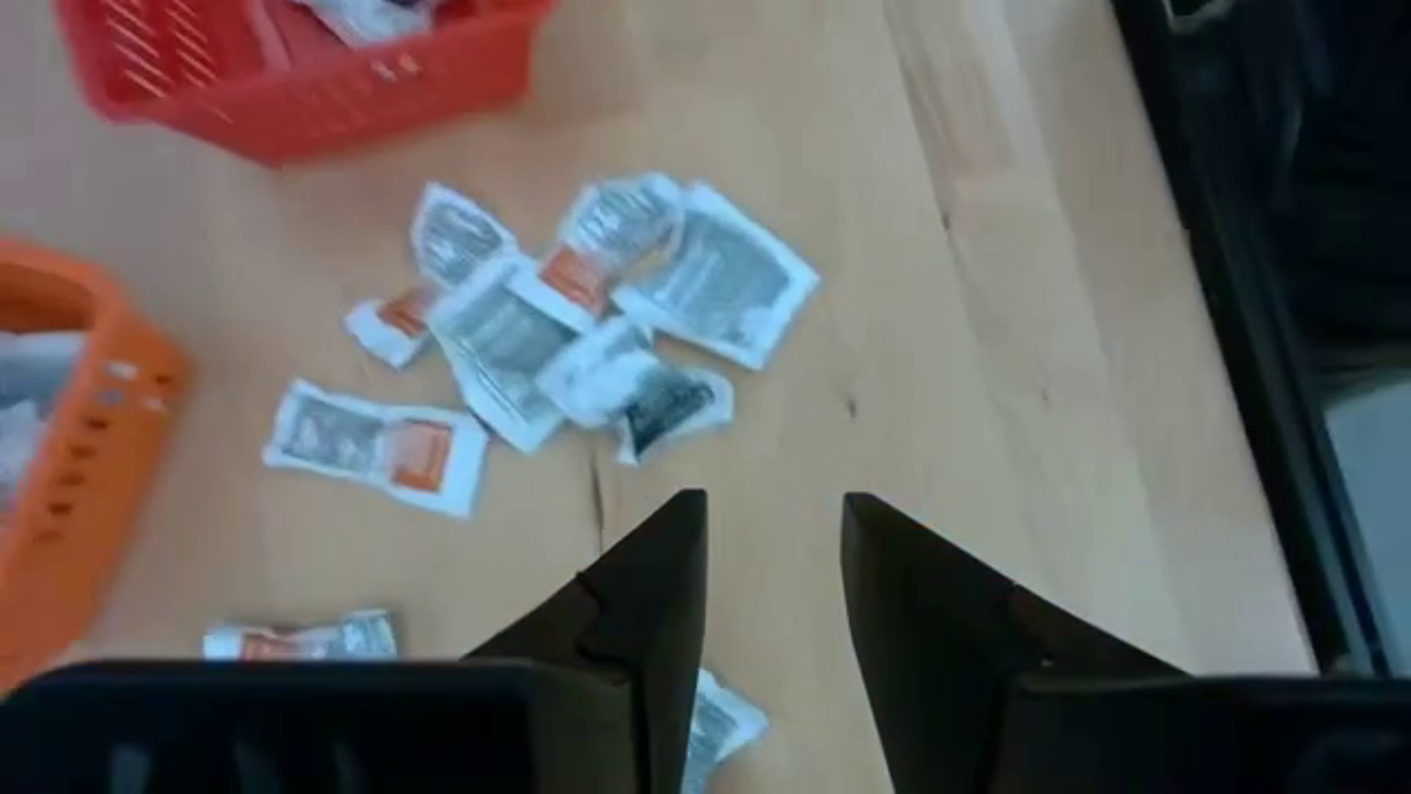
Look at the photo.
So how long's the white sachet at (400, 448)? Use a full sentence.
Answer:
The actual length of the white sachet at (400, 448) is close to 6.3 centimetres.
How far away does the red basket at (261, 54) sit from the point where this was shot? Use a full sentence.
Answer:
The distance from the camera to the red basket at (261, 54) comes out to 23.3 centimetres.
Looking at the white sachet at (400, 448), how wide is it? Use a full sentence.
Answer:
To grasp the white sachet at (400, 448), the gripper must open about 2.4 centimetres.
